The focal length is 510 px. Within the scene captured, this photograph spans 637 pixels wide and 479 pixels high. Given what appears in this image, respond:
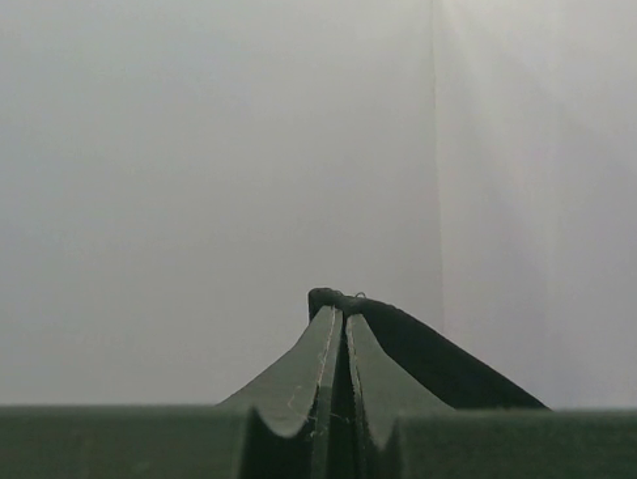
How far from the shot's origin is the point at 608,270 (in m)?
0.802

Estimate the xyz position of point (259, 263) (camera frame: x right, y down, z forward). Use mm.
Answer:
(-92, 39, 819)

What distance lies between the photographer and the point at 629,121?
2.402ft

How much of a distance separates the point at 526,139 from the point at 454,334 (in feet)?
1.453

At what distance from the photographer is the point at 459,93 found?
3.148 ft

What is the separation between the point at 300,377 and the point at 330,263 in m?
0.814

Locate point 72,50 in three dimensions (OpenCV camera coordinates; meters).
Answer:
(-0.296, -0.228, 0.638)

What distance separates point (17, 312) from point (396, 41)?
0.739 m

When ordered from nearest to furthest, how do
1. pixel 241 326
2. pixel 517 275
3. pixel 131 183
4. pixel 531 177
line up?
pixel 131 183
pixel 241 326
pixel 531 177
pixel 517 275

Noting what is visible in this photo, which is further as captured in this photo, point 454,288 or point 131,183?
point 454,288

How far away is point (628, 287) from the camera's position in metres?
0.783

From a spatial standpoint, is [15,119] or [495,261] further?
[495,261]

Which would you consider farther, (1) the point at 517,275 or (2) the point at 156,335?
(1) the point at 517,275

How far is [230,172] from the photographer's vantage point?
0.775 metres

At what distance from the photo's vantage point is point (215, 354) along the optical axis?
0.789 m

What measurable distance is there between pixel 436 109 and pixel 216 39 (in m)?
0.464

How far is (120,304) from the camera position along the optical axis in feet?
2.292

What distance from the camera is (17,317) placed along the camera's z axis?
0.627 meters

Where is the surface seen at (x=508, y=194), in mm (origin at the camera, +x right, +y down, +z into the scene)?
(346, -82, 920)

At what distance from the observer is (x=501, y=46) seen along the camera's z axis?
0.871 metres

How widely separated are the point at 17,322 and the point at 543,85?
83.5cm

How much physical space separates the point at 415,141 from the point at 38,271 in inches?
26.51

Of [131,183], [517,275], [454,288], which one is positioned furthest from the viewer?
[454,288]
